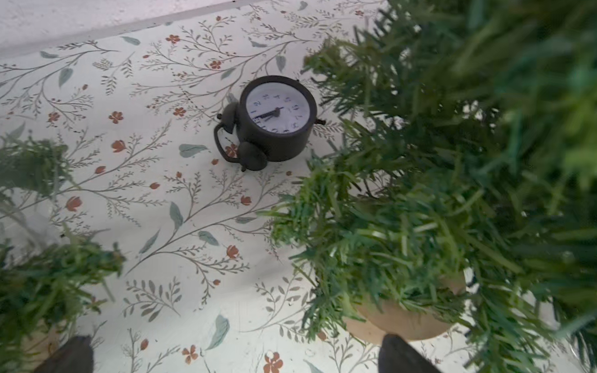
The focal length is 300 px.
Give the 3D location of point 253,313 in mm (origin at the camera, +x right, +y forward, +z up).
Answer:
(-41, 260, -103)

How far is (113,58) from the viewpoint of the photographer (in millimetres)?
348

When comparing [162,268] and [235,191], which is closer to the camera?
[162,268]

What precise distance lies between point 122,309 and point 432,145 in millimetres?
252

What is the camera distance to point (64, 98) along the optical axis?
0.31 m

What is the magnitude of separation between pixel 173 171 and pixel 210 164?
0.129ft

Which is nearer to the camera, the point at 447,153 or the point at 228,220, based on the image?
the point at 447,153

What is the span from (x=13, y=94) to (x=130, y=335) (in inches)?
11.70

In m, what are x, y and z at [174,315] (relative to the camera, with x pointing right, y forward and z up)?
(-0.106, 0.242, -0.103)

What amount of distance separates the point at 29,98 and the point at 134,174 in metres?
0.16

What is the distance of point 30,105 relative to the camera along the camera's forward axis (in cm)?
29.4

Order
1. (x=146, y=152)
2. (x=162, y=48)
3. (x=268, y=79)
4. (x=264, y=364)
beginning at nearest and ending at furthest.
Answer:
(x=264, y=364) → (x=146, y=152) → (x=268, y=79) → (x=162, y=48)

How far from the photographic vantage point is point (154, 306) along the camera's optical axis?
0.24 meters

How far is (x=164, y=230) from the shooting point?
27.1 centimetres

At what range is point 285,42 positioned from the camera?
42.3cm

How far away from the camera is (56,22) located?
1.160 ft

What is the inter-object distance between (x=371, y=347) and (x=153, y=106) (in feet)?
1.05

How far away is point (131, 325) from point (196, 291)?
57 millimetres

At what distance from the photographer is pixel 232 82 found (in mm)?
371

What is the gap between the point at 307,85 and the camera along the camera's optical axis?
0.40m

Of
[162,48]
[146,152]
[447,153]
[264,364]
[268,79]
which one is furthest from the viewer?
[162,48]

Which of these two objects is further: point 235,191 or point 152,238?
point 235,191

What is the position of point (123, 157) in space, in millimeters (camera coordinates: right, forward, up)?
(-187, 293, 29)
